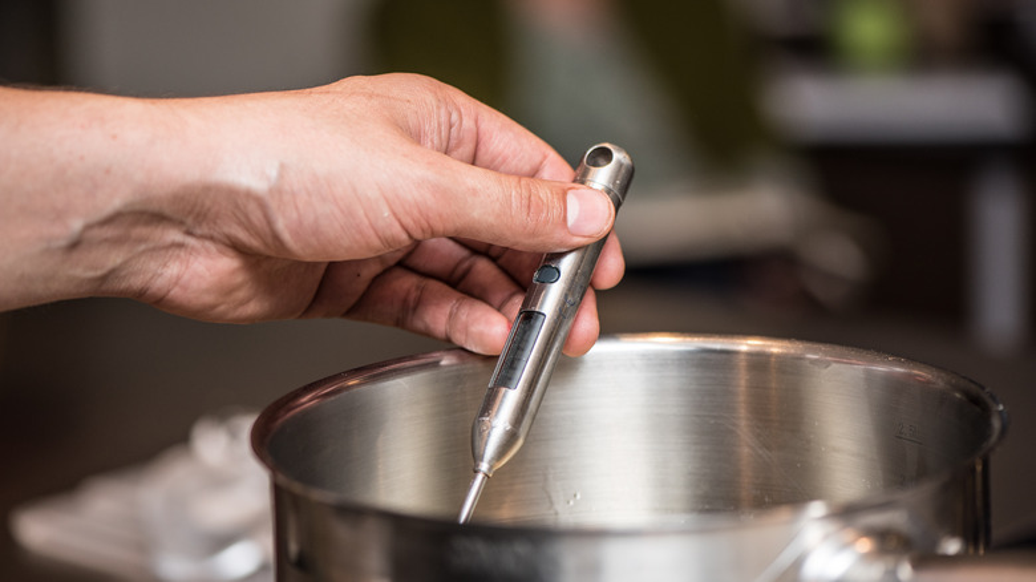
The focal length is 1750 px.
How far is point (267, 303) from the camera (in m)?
0.75
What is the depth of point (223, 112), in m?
0.63
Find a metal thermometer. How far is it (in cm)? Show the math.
Pixel: (541, 332)
Endpoints: (461, 521), (615, 146)
Size in the image = √((615 − 461)² + (521 − 146)²) = 405 px
Real size ≈ 14.2 cm
Depth = focal length × real size ÷ size in the image = 1750 × 14.2 ÷ 405 = 61.4 cm
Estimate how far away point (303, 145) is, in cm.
63.6
